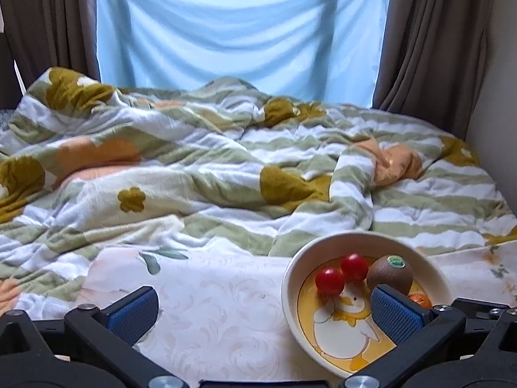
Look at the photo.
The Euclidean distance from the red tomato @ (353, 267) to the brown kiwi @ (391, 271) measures 44 mm.
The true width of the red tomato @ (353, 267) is 31 mm.
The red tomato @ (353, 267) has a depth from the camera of 352 mm.
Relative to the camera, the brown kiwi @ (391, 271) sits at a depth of 325 mm.
